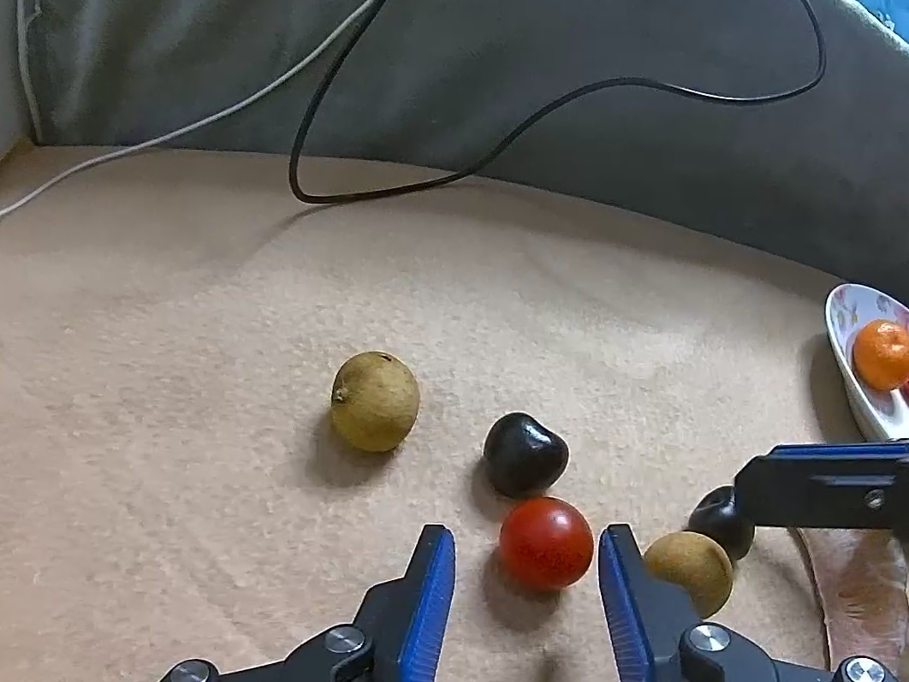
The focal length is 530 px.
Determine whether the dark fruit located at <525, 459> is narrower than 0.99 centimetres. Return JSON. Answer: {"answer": false}
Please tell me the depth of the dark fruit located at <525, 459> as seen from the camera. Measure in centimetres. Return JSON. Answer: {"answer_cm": 14.8}
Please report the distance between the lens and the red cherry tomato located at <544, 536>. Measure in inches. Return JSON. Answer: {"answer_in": 5.1}
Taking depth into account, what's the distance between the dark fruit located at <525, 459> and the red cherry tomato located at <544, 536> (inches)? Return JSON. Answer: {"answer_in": 1.0}
